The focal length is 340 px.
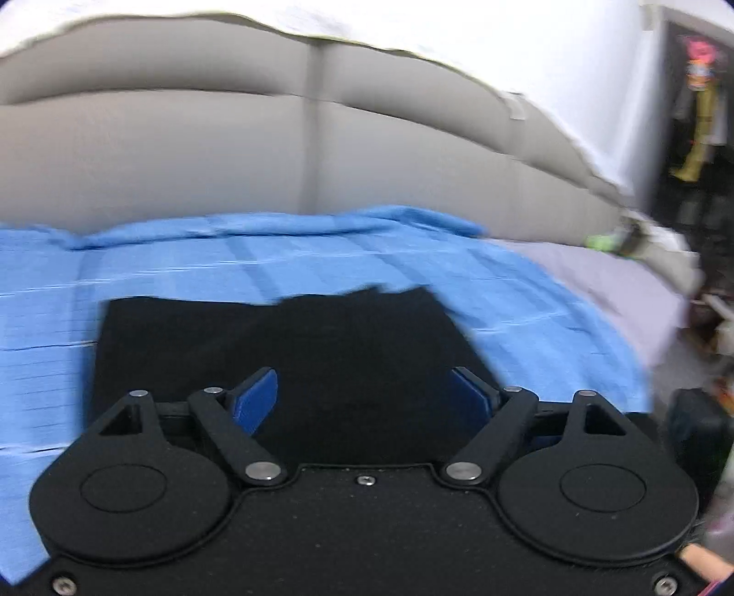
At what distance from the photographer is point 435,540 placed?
43mm

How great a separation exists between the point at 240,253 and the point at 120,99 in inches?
13.42

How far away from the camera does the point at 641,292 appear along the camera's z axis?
91.3 cm

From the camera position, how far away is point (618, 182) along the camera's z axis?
135.5cm

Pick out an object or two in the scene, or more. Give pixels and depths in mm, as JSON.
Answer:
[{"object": "grey padded headboard", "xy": [193, 151], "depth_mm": 453}, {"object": "pants", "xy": [285, 349], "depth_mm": 273}, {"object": "blue sheet", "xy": [285, 257], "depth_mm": 455}]

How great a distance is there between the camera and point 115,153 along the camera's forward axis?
0.38m

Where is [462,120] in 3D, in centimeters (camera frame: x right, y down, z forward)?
(23.1, -41.5, 74.5)

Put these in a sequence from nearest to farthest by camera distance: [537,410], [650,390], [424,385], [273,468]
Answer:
[273,468], [537,410], [424,385], [650,390]

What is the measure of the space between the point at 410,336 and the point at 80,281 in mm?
390

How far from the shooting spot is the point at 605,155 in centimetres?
153.5

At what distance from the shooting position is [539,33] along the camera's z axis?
2.895 feet

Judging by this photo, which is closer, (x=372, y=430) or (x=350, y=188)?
(x=372, y=430)

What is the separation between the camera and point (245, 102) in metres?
0.50

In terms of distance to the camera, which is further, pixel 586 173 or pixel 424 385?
pixel 586 173

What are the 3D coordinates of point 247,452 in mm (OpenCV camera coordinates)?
(-26, 35, 65)

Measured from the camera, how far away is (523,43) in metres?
0.86

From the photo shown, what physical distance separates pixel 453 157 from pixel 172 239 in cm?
62.2

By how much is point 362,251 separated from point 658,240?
169.3 cm
